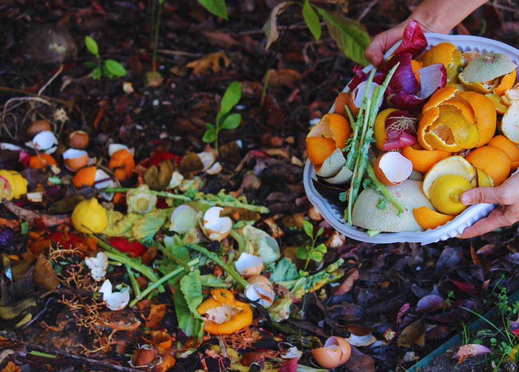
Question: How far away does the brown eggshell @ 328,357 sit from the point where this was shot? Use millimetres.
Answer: about 594 millimetres

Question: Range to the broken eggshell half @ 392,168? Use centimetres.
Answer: about 54.7 centimetres

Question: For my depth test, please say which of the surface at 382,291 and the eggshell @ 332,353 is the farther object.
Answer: the surface at 382,291

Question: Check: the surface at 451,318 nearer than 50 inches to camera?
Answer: yes

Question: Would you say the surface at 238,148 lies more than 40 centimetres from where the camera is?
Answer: yes

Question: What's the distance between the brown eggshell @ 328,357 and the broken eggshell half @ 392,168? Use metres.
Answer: about 0.255 metres

